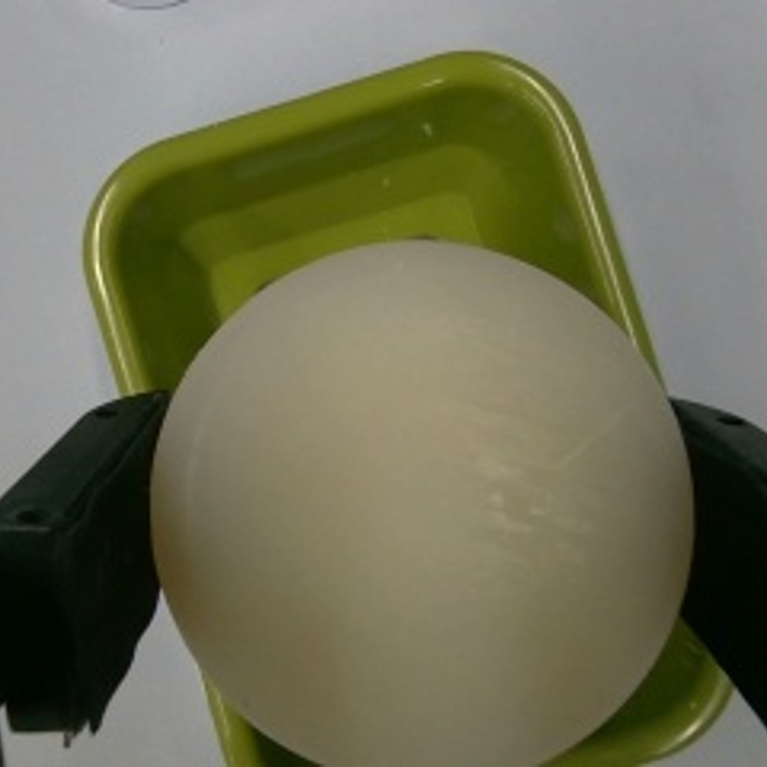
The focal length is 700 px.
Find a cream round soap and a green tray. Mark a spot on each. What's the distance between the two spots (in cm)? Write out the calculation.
Cream round soap: at (420, 484), depth ≈ 7.3 cm
Green tray: at (436, 151), depth ≈ 14.2 cm
Offset in the image plane ≈ 5.9 cm
Depth offset = 14.2 − 7.3 = 6.9 cm
Total distance = √(offset in the image plane² + depth offset²) = √(5.9² + 6.9²) = 9.1 cm
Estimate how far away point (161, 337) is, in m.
0.13
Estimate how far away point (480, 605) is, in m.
0.07
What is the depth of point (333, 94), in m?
0.12
